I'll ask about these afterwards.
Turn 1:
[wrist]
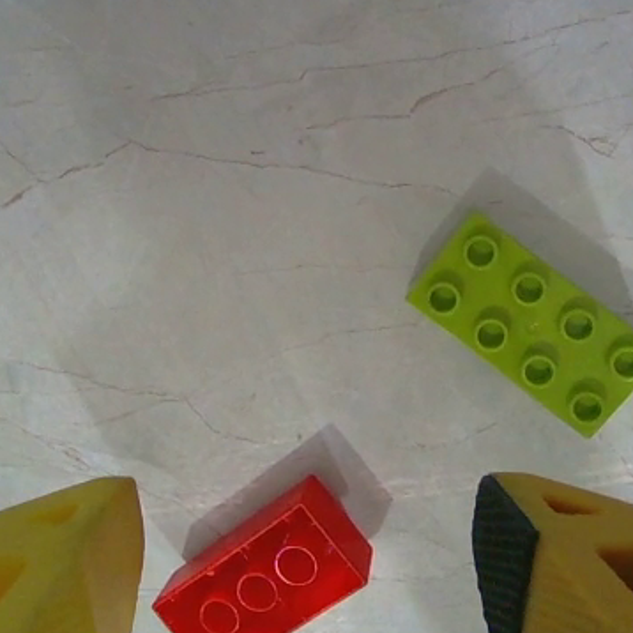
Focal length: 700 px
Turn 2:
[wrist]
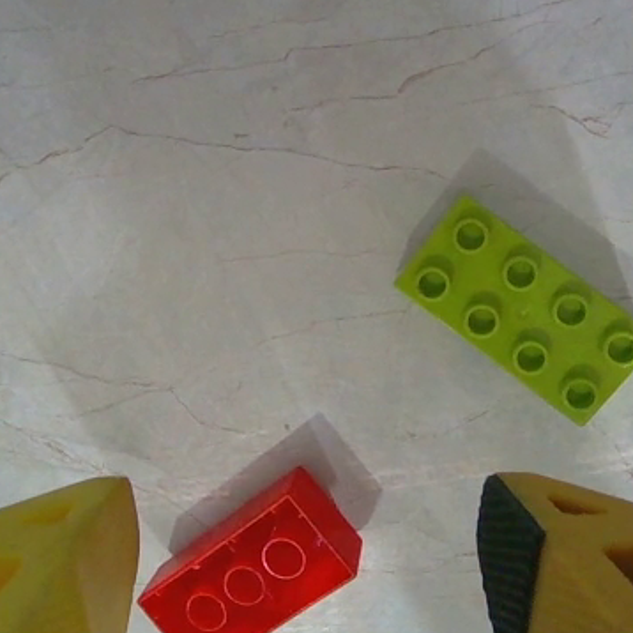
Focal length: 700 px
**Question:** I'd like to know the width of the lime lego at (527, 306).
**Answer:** 1.2in

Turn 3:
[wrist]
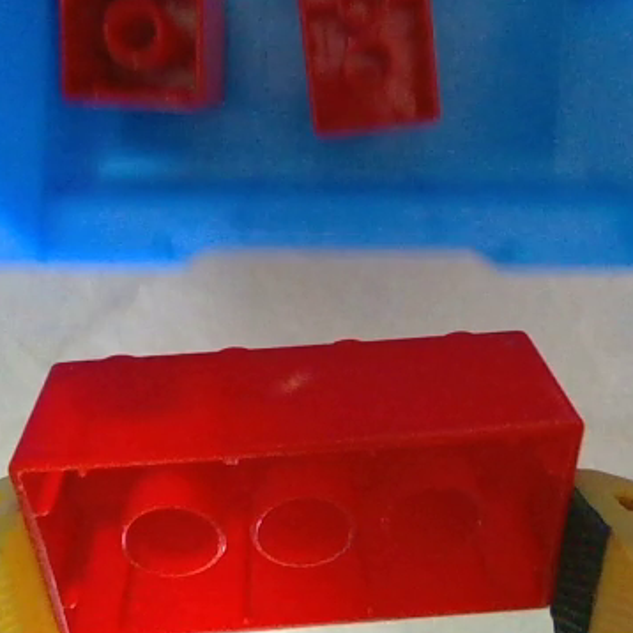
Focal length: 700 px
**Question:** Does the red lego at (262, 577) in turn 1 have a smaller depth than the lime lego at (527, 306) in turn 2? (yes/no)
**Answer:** no

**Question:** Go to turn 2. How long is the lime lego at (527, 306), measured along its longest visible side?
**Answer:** 2.5in

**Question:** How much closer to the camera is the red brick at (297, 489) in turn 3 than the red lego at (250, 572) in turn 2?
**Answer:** 4.9in

